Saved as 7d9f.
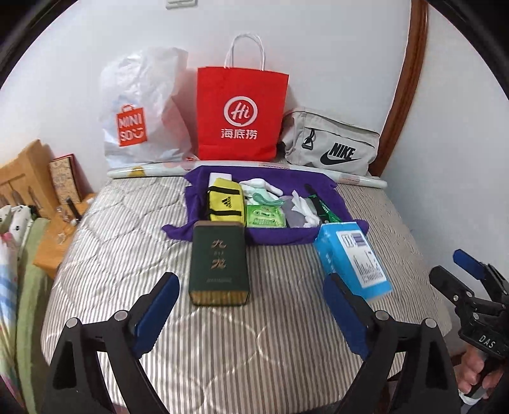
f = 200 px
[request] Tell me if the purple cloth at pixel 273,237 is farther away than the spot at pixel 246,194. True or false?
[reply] False
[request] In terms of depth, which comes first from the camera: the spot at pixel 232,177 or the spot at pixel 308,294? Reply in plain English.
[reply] The spot at pixel 308,294, I think.
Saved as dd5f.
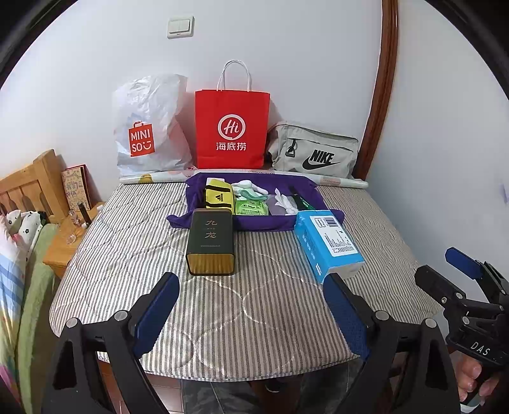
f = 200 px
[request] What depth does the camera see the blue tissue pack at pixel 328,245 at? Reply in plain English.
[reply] Roughly 339 millimeters from the viewpoint.
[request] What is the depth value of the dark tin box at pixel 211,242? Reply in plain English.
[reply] Looks like 317 millimeters.
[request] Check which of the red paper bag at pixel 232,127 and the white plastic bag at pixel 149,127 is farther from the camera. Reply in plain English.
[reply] The farther one is the red paper bag.
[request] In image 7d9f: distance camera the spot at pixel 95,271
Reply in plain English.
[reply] Approximately 267 millimeters.
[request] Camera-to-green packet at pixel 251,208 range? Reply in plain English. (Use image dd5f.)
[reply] Around 452 millimeters.
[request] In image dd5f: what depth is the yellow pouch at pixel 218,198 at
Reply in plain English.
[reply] I'd estimate 451 millimeters.
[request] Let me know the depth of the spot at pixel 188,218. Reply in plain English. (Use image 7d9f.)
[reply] Close to 347 millimeters.
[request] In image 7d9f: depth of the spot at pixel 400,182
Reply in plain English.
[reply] About 613 millimeters.
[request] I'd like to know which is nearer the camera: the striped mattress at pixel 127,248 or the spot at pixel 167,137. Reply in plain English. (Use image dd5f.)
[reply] The striped mattress at pixel 127,248 is closer to the camera.
